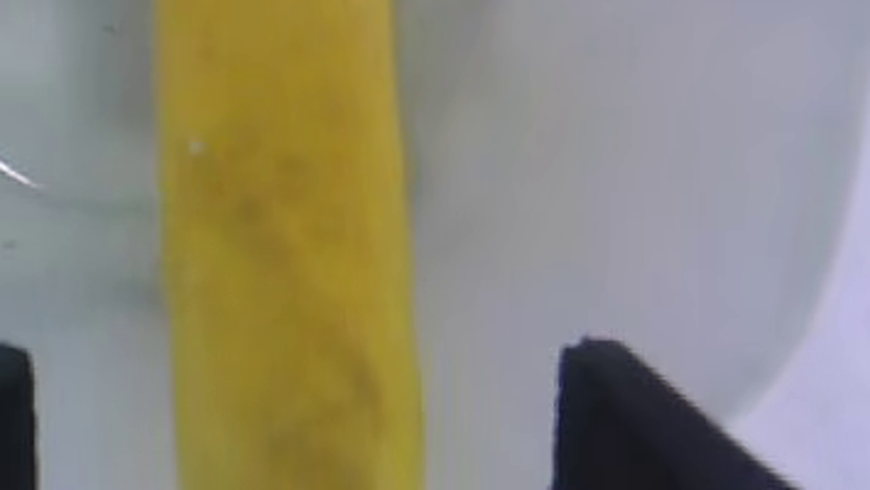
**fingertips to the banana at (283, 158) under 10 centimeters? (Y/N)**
Y

